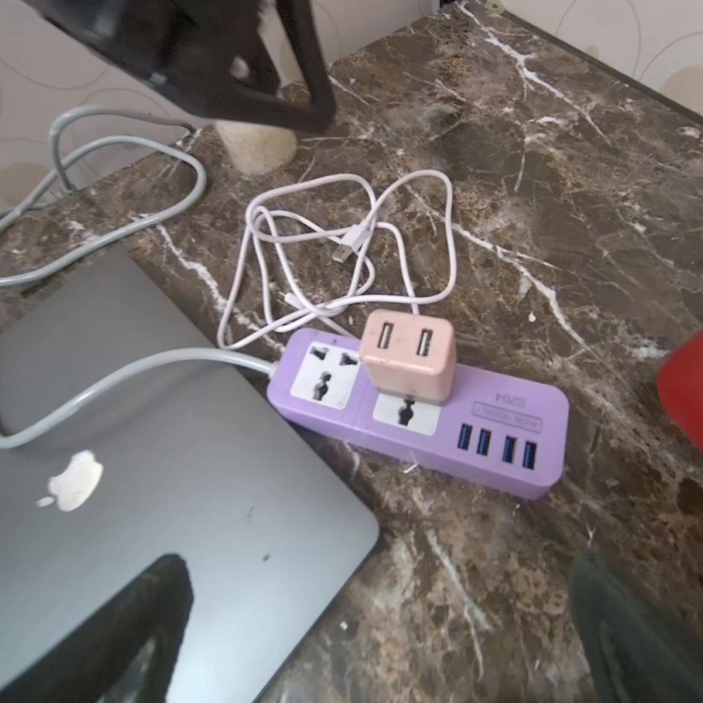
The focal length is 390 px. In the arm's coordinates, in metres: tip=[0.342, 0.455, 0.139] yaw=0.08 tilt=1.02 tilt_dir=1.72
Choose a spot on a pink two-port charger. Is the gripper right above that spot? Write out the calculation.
Pink two-port charger: at (406, 357)
Spot straight below the gripper: (407, 592)
Gap right in the picture ≈ 0.006 m
Gap up in the picture ≈ 0.081 m
Picture right, in the arm's axes = (cos(yaw), sin(yaw)) = (cos(0.08), sin(0.08)) = (0.997, 0.080)
Picture up, in the arm's axes = (-sin(yaw), cos(yaw)) = (-0.080, 0.997)
Move = gap right * picture right + gap up * picture up = 0.006 * (0.997, 0.080) + 0.081 * (-0.080, 0.997) = (0.000, 0.081) m
Target = tip + move = (0.342, 0.455) + (0.000, 0.081) = (0.342, 0.536) m
Distance to move = sqrt(0.000^2 + 0.081^2) = 0.081 m
Lined up (within 0.02 m)? 0.081 >= 0.02, so no
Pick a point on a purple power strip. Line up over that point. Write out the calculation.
Purple power strip: at (427, 419)
Spot straight below the gripper: (407, 592)
Gap right in the picture ≈ 0.015 m
Gap up in the picture ≈ 0.071 m
Picture right, in the arm's axes = (cos(yaw), sin(yaw)) = (cos(0.08), sin(0.08)) = (0.997, 0.080)
Picture up, in the arm's axes = (-sin(yaw), cos(yaw)) = (-0.080, 0.997)
Move = gap right * picture right + gap up * picture up = 0.015 * (0.997, 0.080) + 0.071 * (-0.080, 0.997) = (0.009, 0.072) m
Target = tip + move = (0.342, 0.455) + (0.009, 0.072) = (0.351, 0.527) m
Distance to move = sqrt(0.009^2 + 0.072^2) = 0.073 m
Lined up before the move (within 0.02 m)? 0.073 >= 0.02, so no
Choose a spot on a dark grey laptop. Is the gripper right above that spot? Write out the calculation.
Dark grey laptop: at (94, 487)
Spot straight below the gripper: (407, 592)
Gap right in the picture ≈ -0.180 m
Gap up in the picture ≈ 0.048 m
Picture right, in the arm's axes = (cos(yaw), sin(yaw)) = (cos(0.08), sin(0.08)) = (0.997, 0.080)
Picture up, in the arm's axes = (-sin(yaw), cos(yaw)) = (-0.080, 0.997)
Move = gap right * picture right + gap up * picture up = -0.180 * (0.997, 0.080) + 0.048 * (-0.080, 0.997) = (-0.183, 0.033) m
Target = tip + move = (0.342, 0.455) + (-0.183, 0.033) = (0.159, 0.488) m
Distance to move = sqrt((-0.183)^2 + 0.033^2) = 0.186 m
Lined up (within 0.02 m)? 0.186 >= 0.02, so no
